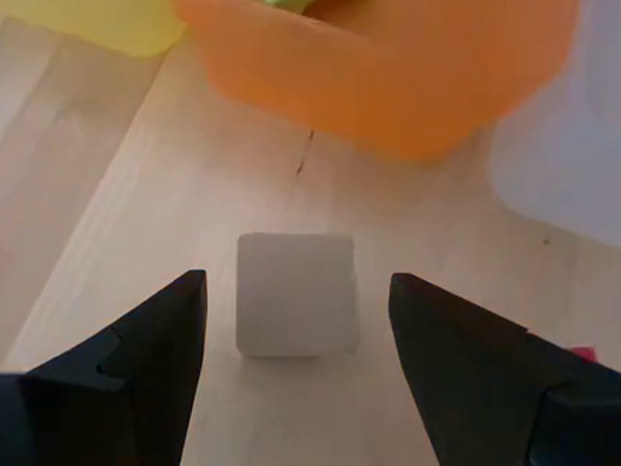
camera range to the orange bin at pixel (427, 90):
13.8 centimeters
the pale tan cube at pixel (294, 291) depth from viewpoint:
11.4 centimeters
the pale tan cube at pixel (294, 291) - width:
3.0 centimeters
